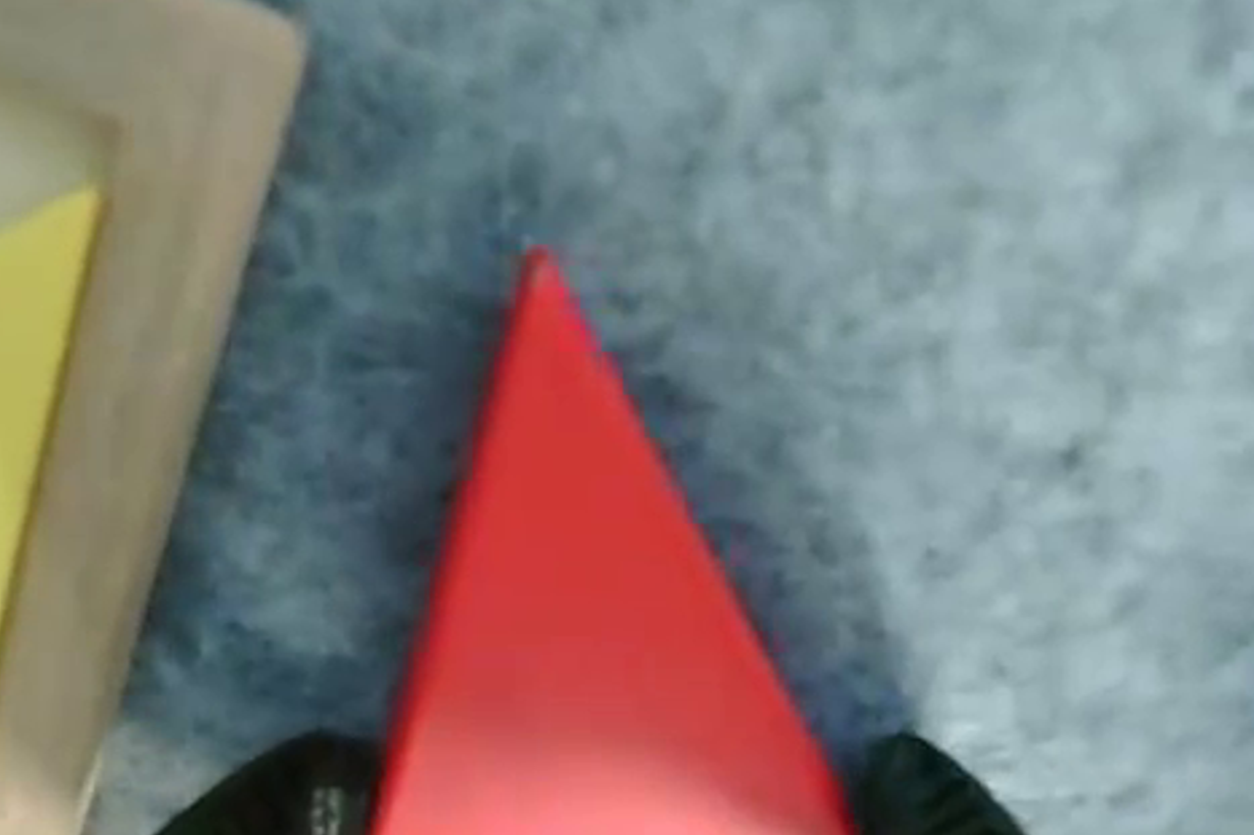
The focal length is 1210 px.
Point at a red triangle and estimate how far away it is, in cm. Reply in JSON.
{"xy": [613, 817], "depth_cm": 10.8}
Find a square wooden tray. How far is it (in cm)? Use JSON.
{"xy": [183, 68], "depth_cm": 8.4}
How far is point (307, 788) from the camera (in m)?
0.107
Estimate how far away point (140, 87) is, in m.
0.084
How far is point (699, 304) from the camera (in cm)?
9.9
